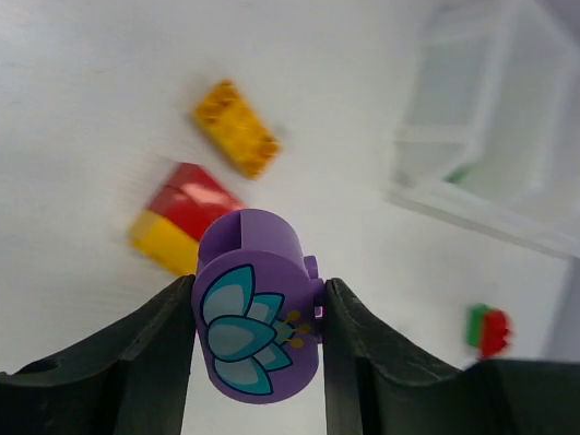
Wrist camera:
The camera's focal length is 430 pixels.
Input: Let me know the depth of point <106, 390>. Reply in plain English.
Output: The distance from the camera to point <106, 390> is 6.6 cm.
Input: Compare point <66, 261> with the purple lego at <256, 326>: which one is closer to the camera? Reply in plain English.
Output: In the comparison between point <66, 261> and the purple lego at <256, 326>, the closer to the camera is the purple lego at <256, 326>.
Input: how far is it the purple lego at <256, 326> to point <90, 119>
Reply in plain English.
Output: The direct distance between the purple lego at <256, 326> and point <90, 119> works out to 17.3 cm.
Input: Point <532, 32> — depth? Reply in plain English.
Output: The z-distance from the camera to point <532, 32> is 39.4 cm.
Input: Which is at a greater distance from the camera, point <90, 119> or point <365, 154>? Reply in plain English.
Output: Of point <90, 119> and point <365, 154>, the more remote from the camera is point <365, 154>.
